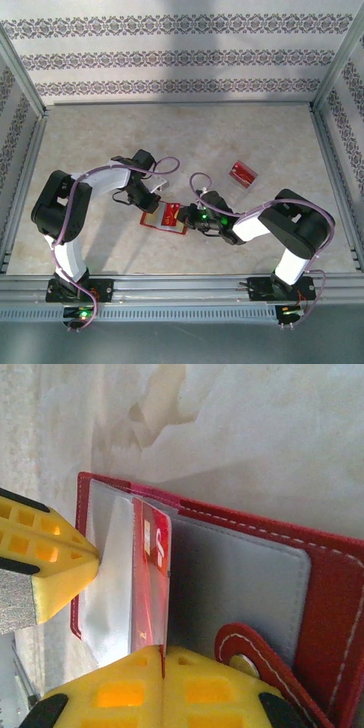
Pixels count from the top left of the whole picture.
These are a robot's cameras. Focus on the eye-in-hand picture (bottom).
Q: What's the distance to the card at (150, 569) from the camera position? Roughly is fine. Reply in plain English.
A: The card at (150, 569) sits 10 centimeters from the camera.
Q: I'm checking: the wallet at (349, 591) further than 3 centimeters from the camera?
A: Yes.
Q: Need depth of the sleeve at (106, 584) from the camera. Roughly is fine. Reply in plain English.
A: The camera's distance to the sleeve at (106, 584) comes out to 15 centimeters.
Q: What's the camera's distance to pixel (15, 509)? Roughly is fine. Reply in plain English.
A: In this image, the depth of pixel (15, 509) is roughly 14 centimeters.
Q: Give the depth of pixel (216, 412) relative to the camera. Roughly is fine. Reply in plain English.
A: In camera coordinates, pixel (216, 412) has a depth of 9 centimeters.
